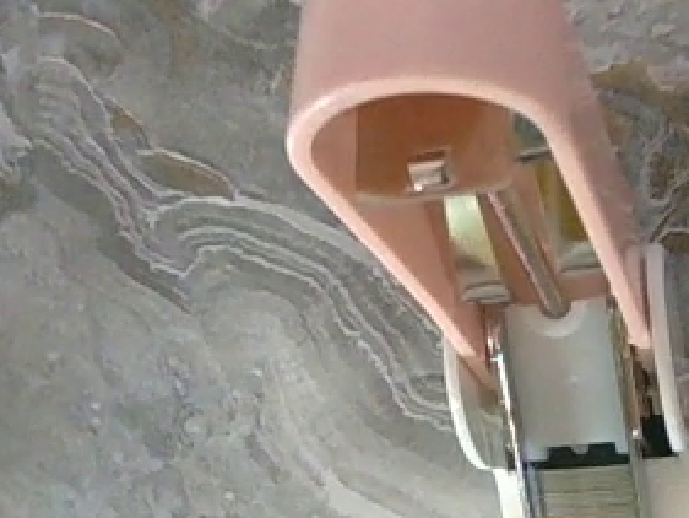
| deeper of the spot at (x=633, y=286) and the spot at (x=209, y=15) | spot at (x=209, y=15) |
| the spot at (x=601, y=30) distance to camera (inches) | 5.0 |
| Euclidean the spot at (x=116, y=200)–the spot at (x=518, y=484) (inches) | 3.1 |
| depth order the spot at (x=116, y=200) vs the spot at (x=518, y=484) - farther | spot at (x=116, y=200) |
